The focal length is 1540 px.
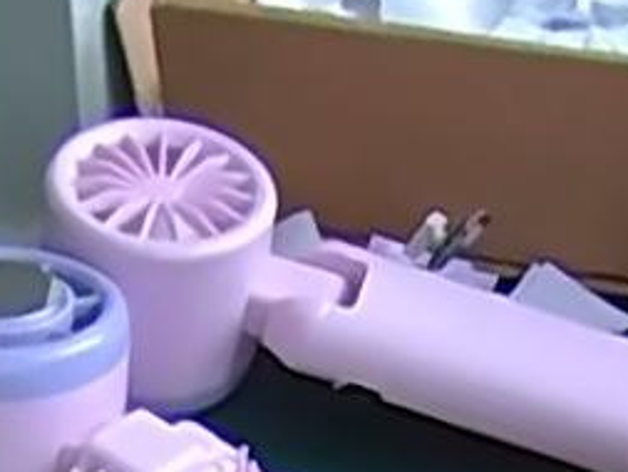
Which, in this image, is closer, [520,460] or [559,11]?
[520,460]

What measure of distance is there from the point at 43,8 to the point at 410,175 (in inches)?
4.21

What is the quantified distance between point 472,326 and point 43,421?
0.365ft

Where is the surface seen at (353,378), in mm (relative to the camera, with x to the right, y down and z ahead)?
(9, 34, 364)

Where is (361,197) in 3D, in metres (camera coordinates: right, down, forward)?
(0.014, -0.011, 0.443)

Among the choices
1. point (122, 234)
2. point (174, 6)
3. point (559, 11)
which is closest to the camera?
point (122, 234)

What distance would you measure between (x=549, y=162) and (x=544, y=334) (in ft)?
0.178

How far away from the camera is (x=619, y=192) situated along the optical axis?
40.9 cm

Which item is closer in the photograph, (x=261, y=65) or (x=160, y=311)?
(x=160, y=311)

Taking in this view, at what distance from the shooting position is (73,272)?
0.348 m

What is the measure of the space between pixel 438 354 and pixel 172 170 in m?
0.079

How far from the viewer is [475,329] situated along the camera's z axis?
1.231 ft

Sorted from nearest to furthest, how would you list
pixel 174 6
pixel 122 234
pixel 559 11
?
pixel 122 234 → pixel 174 6 → pixel 559 11

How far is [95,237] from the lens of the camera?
354mm

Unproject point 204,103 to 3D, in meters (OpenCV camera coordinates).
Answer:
(-0.030, -0.036, 0.429)

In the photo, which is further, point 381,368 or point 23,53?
point 23,53

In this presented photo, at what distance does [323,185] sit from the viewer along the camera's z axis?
0.446m

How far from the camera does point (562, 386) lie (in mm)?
364

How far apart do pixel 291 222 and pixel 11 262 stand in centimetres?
10.8

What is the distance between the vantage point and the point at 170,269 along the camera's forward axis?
356mm

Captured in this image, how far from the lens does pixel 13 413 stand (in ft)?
1.043

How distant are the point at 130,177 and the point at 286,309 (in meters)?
0.049

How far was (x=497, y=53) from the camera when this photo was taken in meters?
0.389
